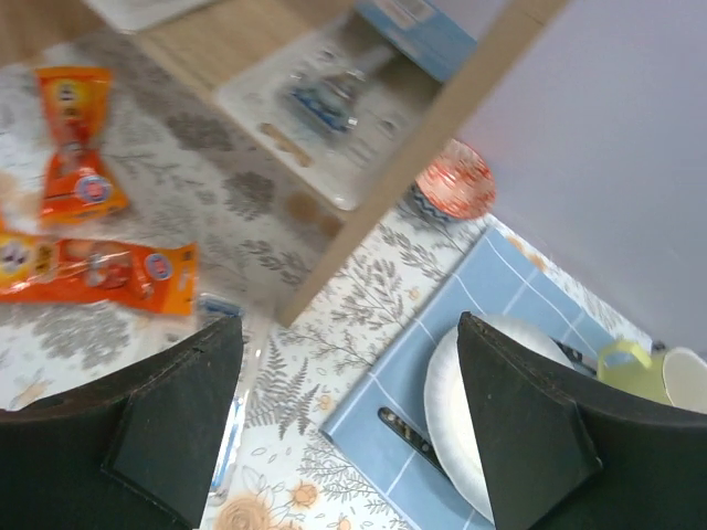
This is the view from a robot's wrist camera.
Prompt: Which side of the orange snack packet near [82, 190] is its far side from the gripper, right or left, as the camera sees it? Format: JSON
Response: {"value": "left"}

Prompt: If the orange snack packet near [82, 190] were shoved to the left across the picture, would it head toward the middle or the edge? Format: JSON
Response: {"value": "the edge"}

